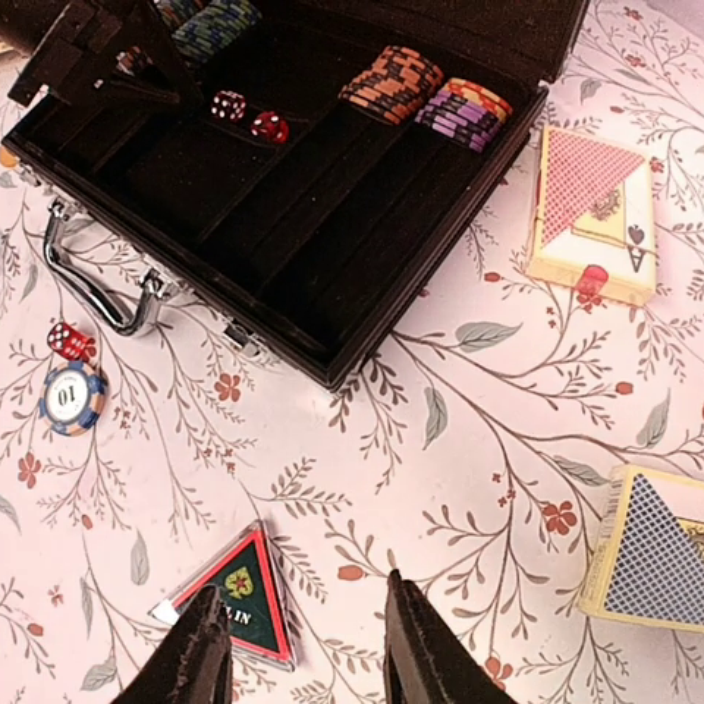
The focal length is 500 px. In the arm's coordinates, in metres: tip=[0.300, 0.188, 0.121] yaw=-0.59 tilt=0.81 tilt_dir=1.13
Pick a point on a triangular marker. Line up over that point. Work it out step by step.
Triangular marker: pixel (241, 571)
Where the gripper would land: (348, 565)
Error right in the image ≈ -0.045 m
Error up in the image ≈ -0.003 m
Image right, in the arm's axes = (cos(yaw), sin(yaw)) = (cos(-0.59), sin(-0.59)) = (0.831, -0.556)
Image up, in the arm's axes = (-sin(yaw), cos(yaw)) = (0.556, 0.831)
Move = error right × image right + error up × image up = -0.045 × (0.831, -0.556) + (-0.003) × (0.556, 0.831) = (-0.039, 0.023) m
Target = tip + move = (0.300, 0.188) + (-0.039, 0.023) = (0.261, 0.211) m
Length of the move = √((-0.039)² + 0.023²) = 0.045 m
Lined up already (within 0.02 m)? 0.045 ≥ 0.02, so no
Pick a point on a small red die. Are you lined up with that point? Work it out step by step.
Small red die: pixel (270, 125)
Where the gripper would land: (348, 565)
Error right in the image ≈ -0.029 m
Error up in the image ≈ 0.225 m
Image right, in the arm's axes = (cos(yaw), sin(yaw)) = (cos(-0.59), sin(-0.59)) = (0.831, -0.556)
Image up, in the arm's axes = (-sin(yaw), cos(yaw)) = (0.556, 0.831)
Move = error right × image right + error up × image up = -0.029 × (0.831, -0.556) + 0.225 × (0.556, 0.831) = (0.101, 0.203) m
Target = tip + move = (0.300, 0.188) + (0.101, 0.203) = (0.401, 0.391) m
Length of the move = √(0.101² + 0.203²) = 0.227 m
Lined up (within 0.02 m)? 0.227 ≥ 0.02, so no
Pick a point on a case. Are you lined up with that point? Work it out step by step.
Case: pixel (313, 238)
Where the gripper would land: (348, 565)
Error right in the image ≈ -0.007 m
Error up in the image ≈ 0.146 m
Image right, in the arm's axes = (cos(yaw), sin(yaw)) = (cos(-0.59), sin(-0.59)) = (0.831, -0.556)
Image up, in the arm's axes = (-sin(yaw), cos(yaw)) = (0.556, 0.831)
Move = error right × image right + error up × image up = -0.007 × (0.831, -0.556) + 0.146 × (0.556, 0.831) = (0.075, 0.125) m
Target = tip + move = (0.300, 0.188) + (0.075, 0.125) = (0.375, 0.313) m
Length of the move = √(0.075² + 0.125²) = 0.146 m
Lined up (within 0.02 m)? 0.146 ≥ 0.02, so no
